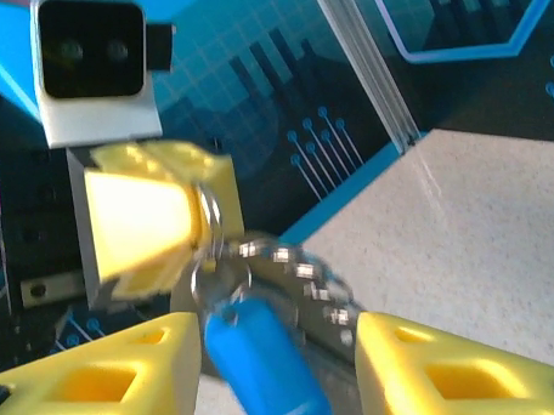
(1) How much farther forward along the gripper's axis is the blue tag at x=253, y=354 than the fingertips (centimeters)? Round it. Leave out the unit.
Solution: 2
(2) If I want the fingers aimed exactly at the blue tag at x=253, y=354, how do I shift them without going forward (centimeters)? Round it.
Solution: 1 to the left / 3 down
